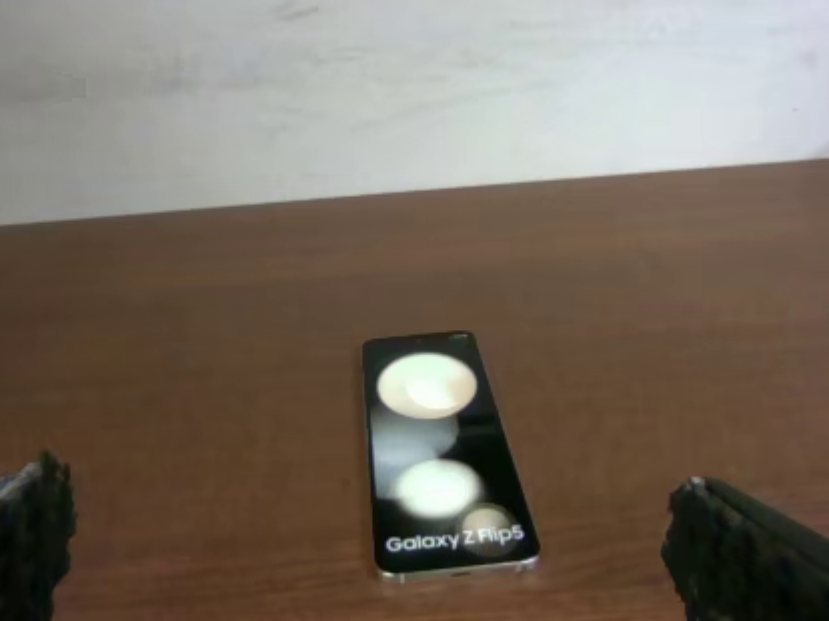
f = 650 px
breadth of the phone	7.0 cm
